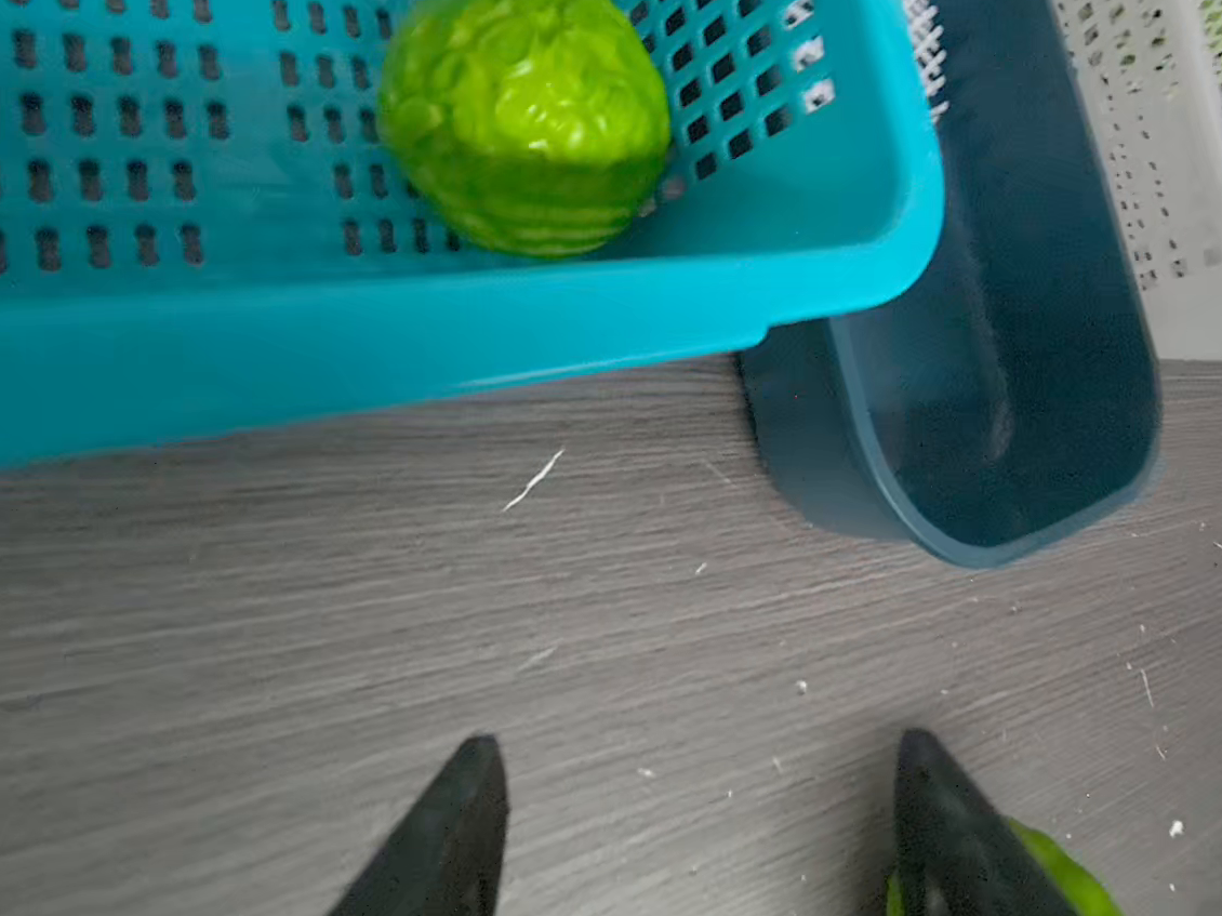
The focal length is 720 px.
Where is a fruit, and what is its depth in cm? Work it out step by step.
Pixel: (519, 81)
Edge pixels: (425, 194), (628, 22)
Size in the image = sqrt((628 - 425)^2 + (194 - 22)^2) = 266 px
Actual size ≈ 6.4 cm
Distance = focal length * actual size / size in the image = 720 * 6.4 / 266 = 17.3 cm
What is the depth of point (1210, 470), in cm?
41.9
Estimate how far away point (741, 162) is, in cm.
19.7
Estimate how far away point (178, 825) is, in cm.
15.5
